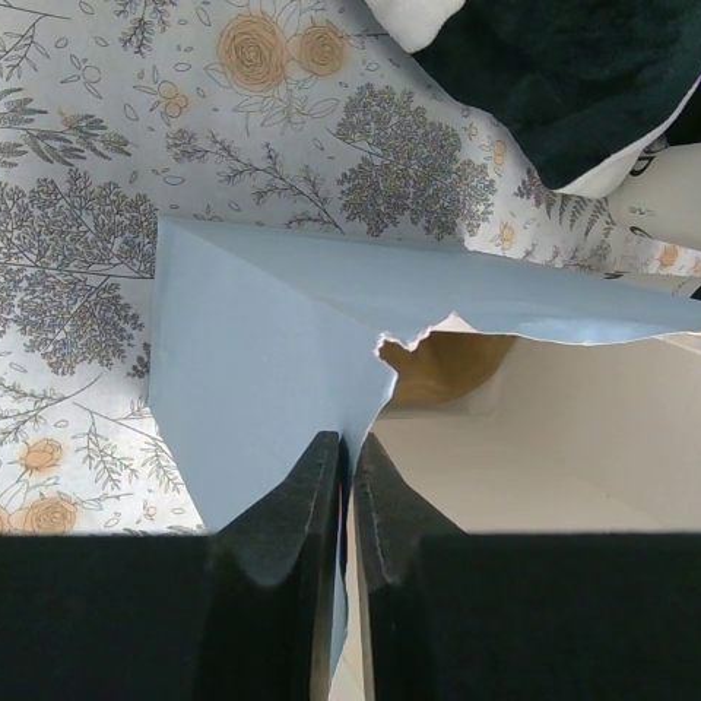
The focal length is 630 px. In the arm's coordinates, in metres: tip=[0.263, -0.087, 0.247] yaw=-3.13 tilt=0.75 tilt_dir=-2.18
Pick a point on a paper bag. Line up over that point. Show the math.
Paper bag: at (644, 424)
Where the gripper would land: (267, 373)
Offset right in the picture ≈ 0.190 m
Offset up in the picture ≈ -0.055 m
Picture right, in the arm's axes = (cos(yaw), sin(yaw)) = (cos(-3.13), sin(-3.13)) = (-1.000, -0.012)
Picture up, in the arm's axes = (-sin(yaw), cos(yaw)) = (0.012, -1.000)
Move = offset right × picture right + offset up × picture up = 0.190 × (-1.000, -0.012) + (-0.055) × (0.012, -1.000) = (-0.191, 0.053) m
Target = tip + move = (0.263, -0.087) + (-0.191, 0.053) = (0.072, -0.034) m
Distance to move = √((-0.191)² + 0.053²) = 0.198 m
Lined up to begin with (within 0.02 m)? 0.198 ≥ 0.02, so no
